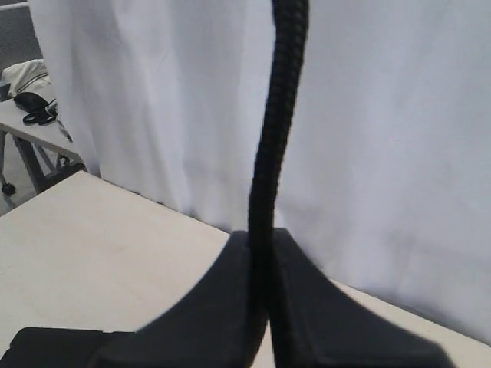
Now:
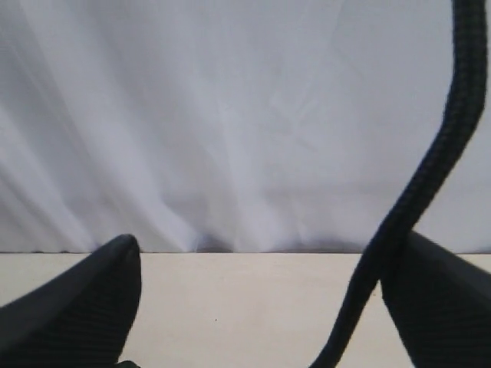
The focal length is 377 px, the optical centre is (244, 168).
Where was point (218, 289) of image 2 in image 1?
hidden
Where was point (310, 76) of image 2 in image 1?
out of view
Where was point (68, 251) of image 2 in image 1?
[164, 204]
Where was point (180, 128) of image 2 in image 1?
[334, 141]
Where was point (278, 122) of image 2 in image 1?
[442, 175]
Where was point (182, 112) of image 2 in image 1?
[346, 128]
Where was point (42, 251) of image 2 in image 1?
[141, 194]
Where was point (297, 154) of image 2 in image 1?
[444, 213]
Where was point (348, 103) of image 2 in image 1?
out of view
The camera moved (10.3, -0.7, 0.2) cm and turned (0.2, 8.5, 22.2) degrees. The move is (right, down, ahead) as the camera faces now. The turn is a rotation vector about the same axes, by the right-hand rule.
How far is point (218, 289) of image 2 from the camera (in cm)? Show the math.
Same point in image 1: hidden, so can't triangulate
Estimated depth ≈ 54.7 cm
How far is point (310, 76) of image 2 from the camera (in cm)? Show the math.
Same point in image 1: out of view, so can't triangulate
Estimated depth ≈ 40.0 cm
